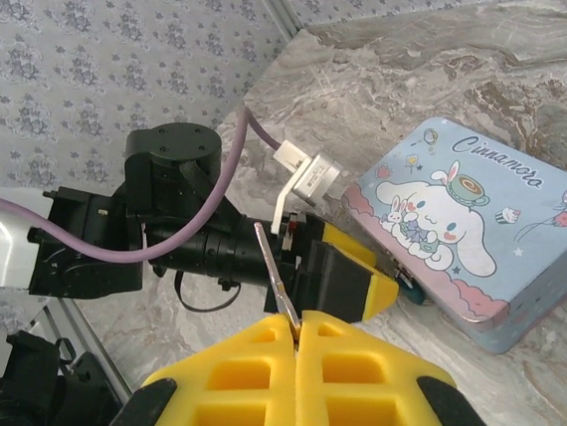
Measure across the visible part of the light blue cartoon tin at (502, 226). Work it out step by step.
True size ≈ 18.1 cm
Endpoints: (412, 133), (566, 293)
Size in pixels = √((566 - 412)² + (293 - 133)²) = 222 px
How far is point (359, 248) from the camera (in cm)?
38.0
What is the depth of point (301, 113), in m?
0.647
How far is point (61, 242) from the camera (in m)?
0.267
